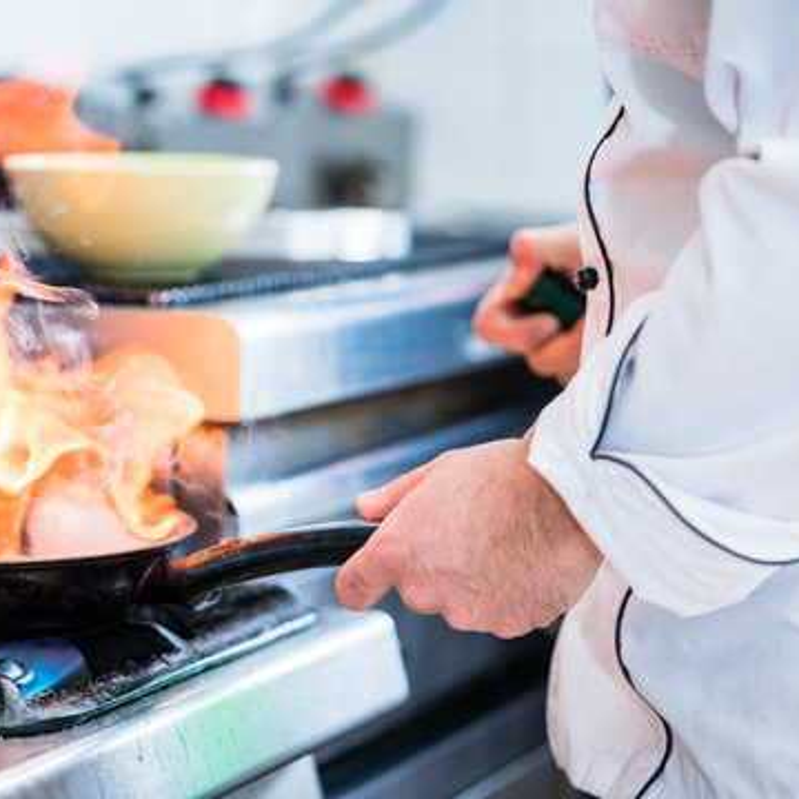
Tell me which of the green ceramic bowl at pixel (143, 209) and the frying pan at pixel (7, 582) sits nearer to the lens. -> the frying pan
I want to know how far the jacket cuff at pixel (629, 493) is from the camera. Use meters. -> 1.219 m
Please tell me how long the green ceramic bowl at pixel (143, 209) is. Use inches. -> 6.7 in
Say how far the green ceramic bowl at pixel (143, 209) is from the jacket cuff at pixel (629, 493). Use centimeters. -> 47.5 cm
